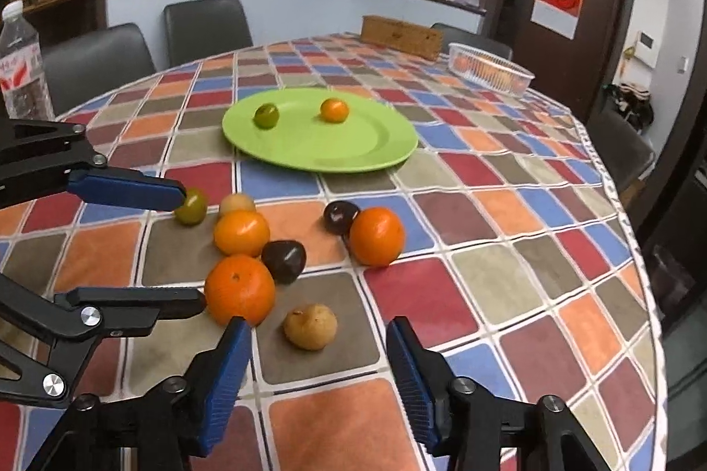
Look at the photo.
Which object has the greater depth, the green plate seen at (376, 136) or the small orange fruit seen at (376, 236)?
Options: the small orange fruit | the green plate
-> the green plate
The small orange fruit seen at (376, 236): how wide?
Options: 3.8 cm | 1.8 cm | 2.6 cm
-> 3.8 cm
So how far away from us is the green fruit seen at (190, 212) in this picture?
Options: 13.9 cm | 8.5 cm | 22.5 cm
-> 22.5 cm
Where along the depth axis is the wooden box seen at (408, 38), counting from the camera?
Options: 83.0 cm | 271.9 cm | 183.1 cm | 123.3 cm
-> 83.0 cm
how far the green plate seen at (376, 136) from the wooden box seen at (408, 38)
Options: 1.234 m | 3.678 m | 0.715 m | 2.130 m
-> 0.715 m
